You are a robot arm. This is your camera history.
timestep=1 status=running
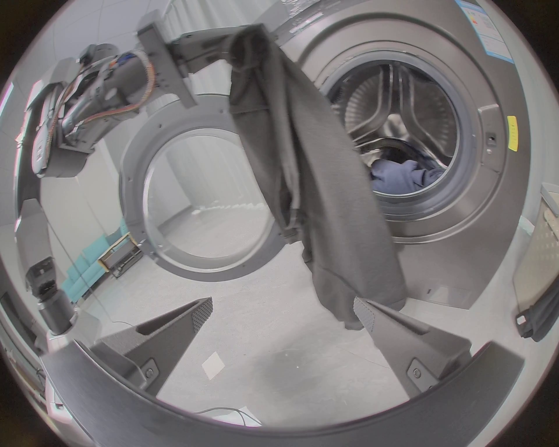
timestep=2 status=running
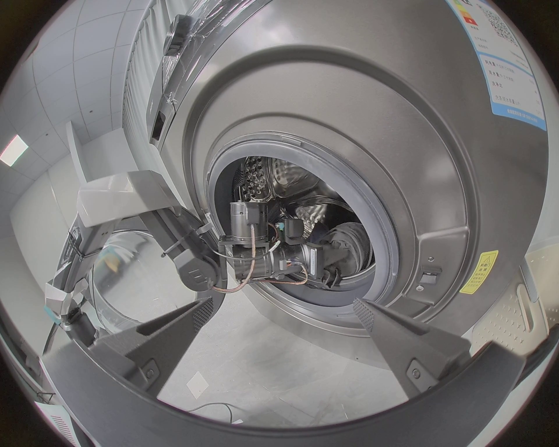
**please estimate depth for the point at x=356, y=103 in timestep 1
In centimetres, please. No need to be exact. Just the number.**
42

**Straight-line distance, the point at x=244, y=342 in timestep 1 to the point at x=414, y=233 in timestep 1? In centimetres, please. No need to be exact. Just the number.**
63

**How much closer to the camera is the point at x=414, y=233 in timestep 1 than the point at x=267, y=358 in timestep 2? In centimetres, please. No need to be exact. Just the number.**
17

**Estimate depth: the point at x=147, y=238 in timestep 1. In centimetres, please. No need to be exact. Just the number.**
29

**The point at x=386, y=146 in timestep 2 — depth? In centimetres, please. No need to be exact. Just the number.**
8

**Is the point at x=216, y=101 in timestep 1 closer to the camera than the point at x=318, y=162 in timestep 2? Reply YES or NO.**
NO

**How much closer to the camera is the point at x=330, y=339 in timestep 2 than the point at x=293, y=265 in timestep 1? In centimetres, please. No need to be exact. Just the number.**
38

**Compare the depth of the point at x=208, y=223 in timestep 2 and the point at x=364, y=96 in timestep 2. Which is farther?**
point at x=208, y=223 in timestep 2

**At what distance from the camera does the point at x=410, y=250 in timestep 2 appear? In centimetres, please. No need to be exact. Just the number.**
11

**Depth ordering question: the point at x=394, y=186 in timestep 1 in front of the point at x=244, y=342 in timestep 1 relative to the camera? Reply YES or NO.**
YES

